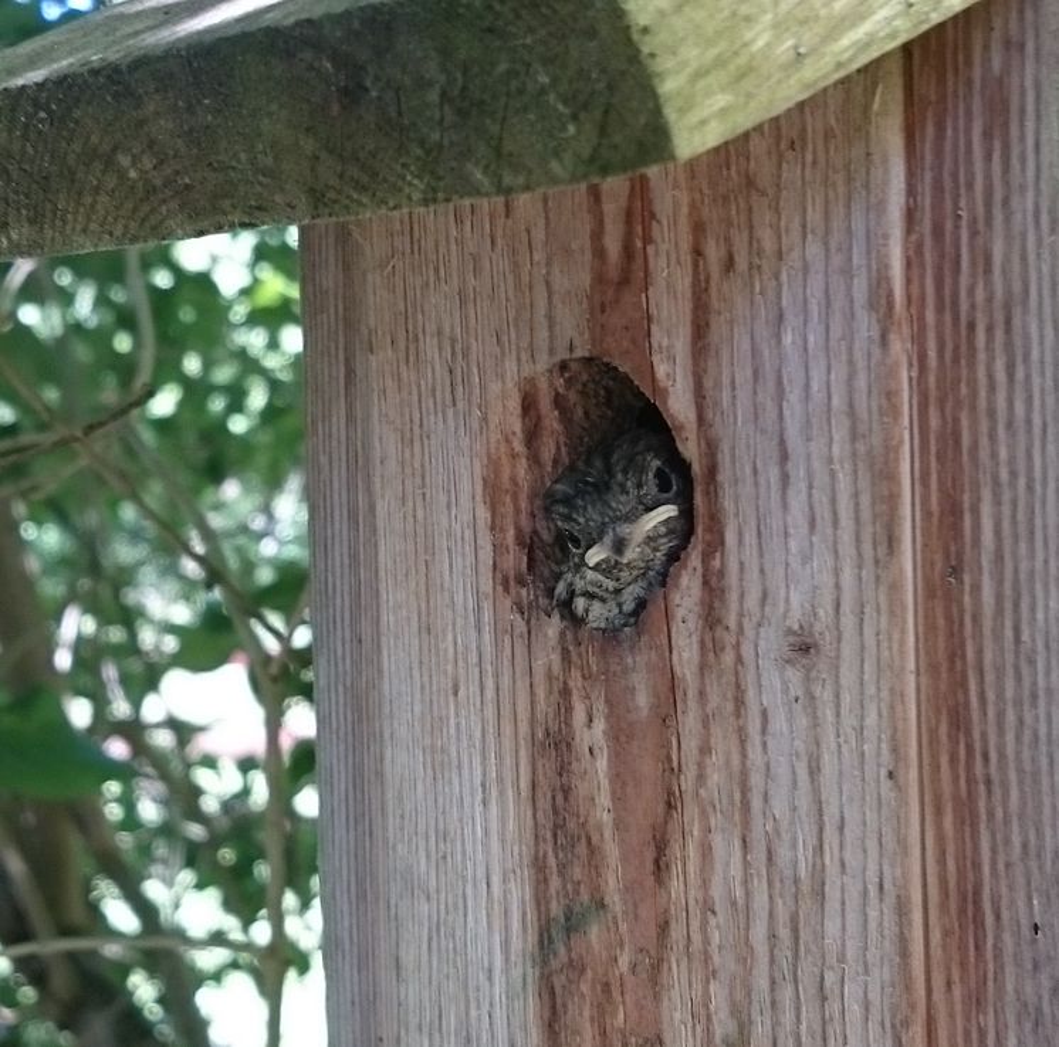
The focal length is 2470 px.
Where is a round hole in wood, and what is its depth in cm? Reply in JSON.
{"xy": [588, 497], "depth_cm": 38.1}
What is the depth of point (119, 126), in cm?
30.2
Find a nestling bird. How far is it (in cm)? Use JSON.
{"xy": [619, 527], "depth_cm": 37.3}
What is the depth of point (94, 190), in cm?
31.0
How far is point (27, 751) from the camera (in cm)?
39.3
